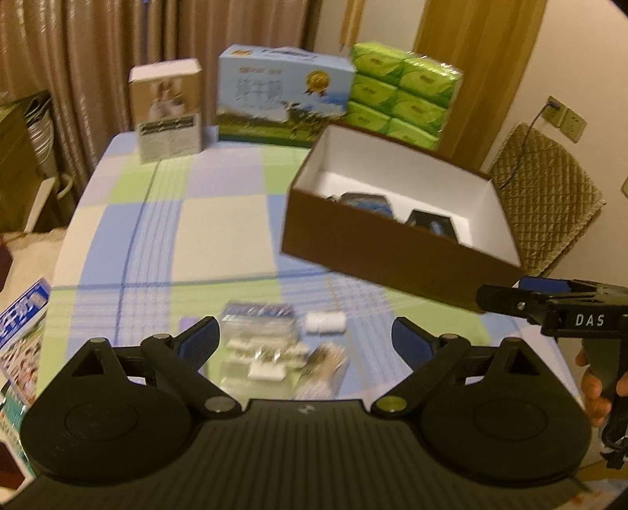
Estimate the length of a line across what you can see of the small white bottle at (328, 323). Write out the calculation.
Physical size ≈ 5.1 cm
Opposite edges: (303, 323), (346, 323)
Apparent size = 346 − 303 = 43 px
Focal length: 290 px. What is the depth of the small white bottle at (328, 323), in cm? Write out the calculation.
Depth = focal length × physical size / apparent size = 290 × 5.1 / 43 = 34.4 cm
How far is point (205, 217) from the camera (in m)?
0.441
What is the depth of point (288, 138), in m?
0.604
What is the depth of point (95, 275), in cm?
33.3
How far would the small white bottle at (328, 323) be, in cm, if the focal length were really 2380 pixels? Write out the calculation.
Depth = focal length × physical size / apparent size = 2380 × 5.1 / 43 = 282.3 cm
